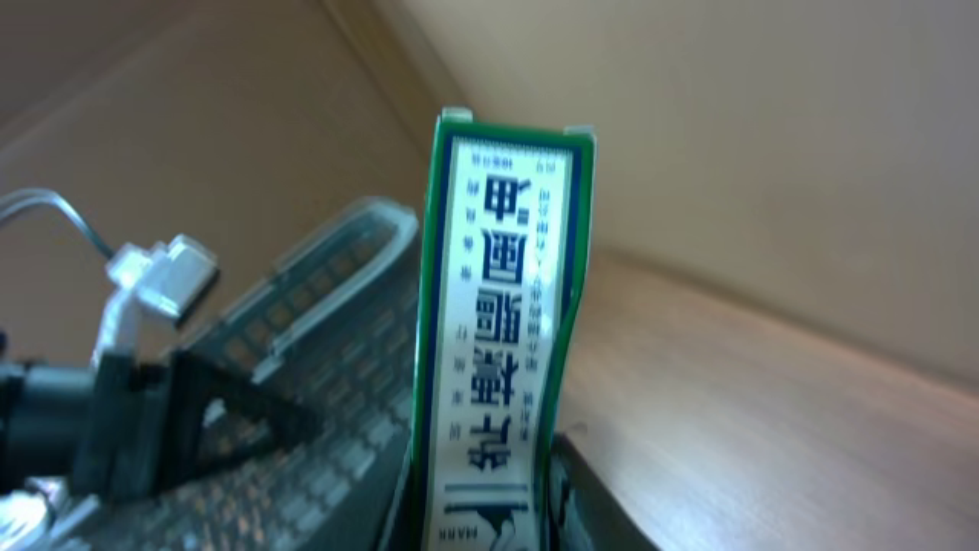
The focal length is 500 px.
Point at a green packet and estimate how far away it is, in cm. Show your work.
Pixel: (511, 175)
Endpoints: (418, 327), (569, 337)
Size in the image = √((569 - 418)² + (337 - 327)²) = 151 px
True size ≈ 2.5 cm
Depth = focal length · true size / size in the image = 500 · 2.5 / 151 = 8.3 cm
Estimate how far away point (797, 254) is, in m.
0.45
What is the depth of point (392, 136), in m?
0.82
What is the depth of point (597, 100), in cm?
53.5
